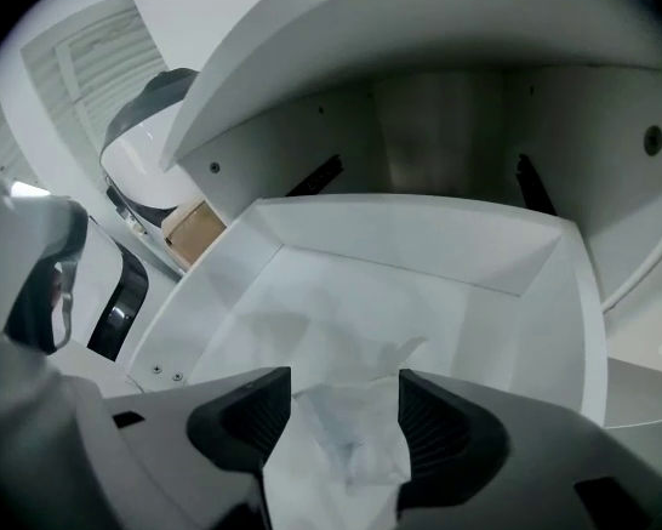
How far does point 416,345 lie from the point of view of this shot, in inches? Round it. ~5 inches
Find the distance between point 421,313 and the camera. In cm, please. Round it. ~14 centimeters
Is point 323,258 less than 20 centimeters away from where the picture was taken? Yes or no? no
